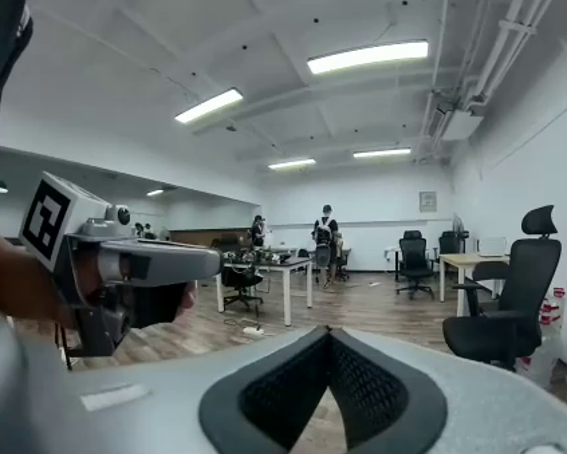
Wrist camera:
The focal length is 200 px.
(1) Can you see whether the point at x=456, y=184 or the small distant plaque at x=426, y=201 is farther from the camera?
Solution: The small distant plaque at x=426, y=201 lies farther out.
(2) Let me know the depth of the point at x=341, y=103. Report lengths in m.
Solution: The point at x=341, y=103 sits about 3.14m away.
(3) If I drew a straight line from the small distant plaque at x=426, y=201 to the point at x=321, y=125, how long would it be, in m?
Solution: Somewhere around 3.22m.
